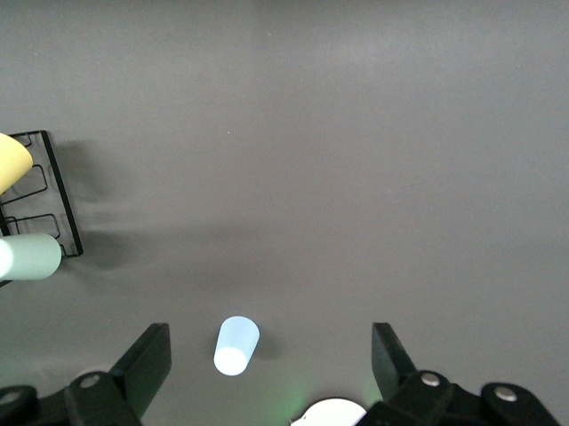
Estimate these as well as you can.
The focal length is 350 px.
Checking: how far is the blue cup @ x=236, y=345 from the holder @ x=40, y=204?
Around 43.3 centimetres
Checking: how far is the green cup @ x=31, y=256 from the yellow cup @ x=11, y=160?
Around 14.2 centimetres
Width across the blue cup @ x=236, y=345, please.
Around 6.9 centimetres
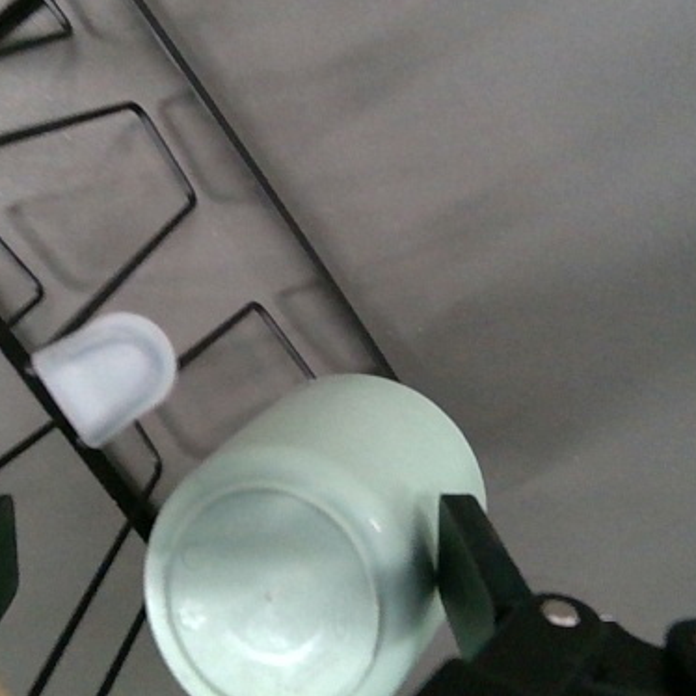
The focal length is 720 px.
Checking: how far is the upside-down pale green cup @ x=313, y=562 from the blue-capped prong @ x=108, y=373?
Around 5.6 centimetres
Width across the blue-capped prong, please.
Around 2.5 centimetres
